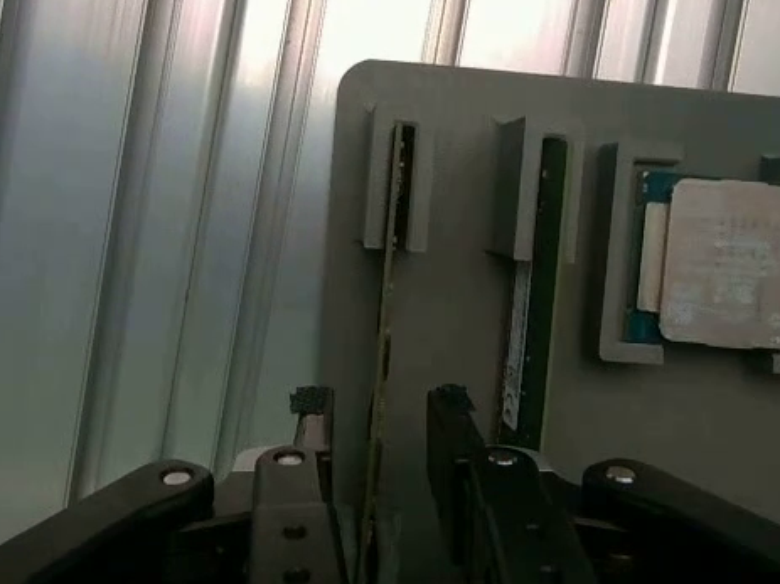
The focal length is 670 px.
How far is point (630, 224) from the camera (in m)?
0.17
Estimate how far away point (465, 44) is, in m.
0.19
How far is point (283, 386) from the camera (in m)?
0.19
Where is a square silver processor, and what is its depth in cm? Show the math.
Position in the image: (745, 241)
Opposite edges: (733, 348), (750, 182)
Size in the image = sqrt((750 - 733)^2 + (348 - 182)^2) = 167 px
Real size: about 4.3 cm
Distance = focal length * real size / size in the image = 670 * 4.3 / 167 = 17.3 cm
